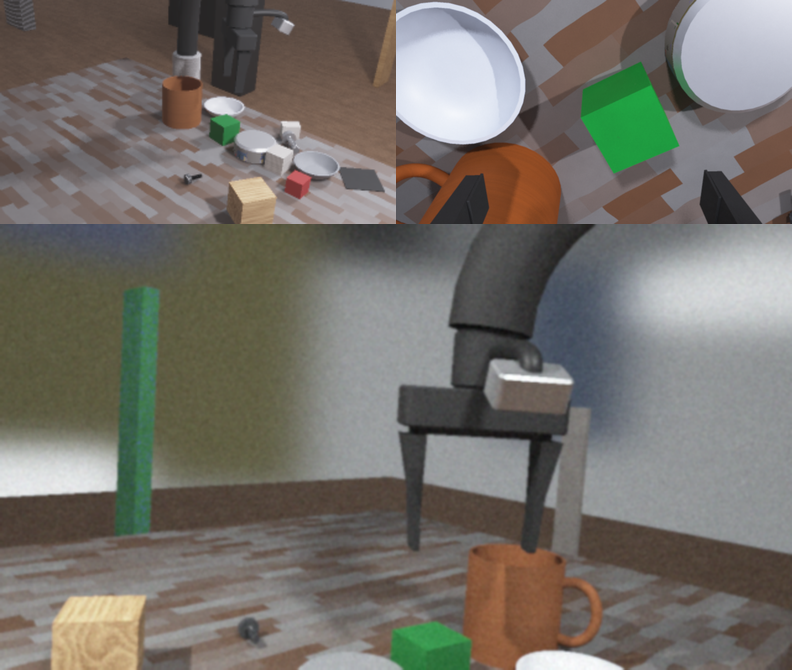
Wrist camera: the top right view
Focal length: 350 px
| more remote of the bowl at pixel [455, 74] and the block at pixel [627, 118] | the bowl |
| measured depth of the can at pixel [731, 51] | 8 inches |
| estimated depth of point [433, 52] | 9 inches |
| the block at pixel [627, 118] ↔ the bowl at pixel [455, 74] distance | 5 inches |
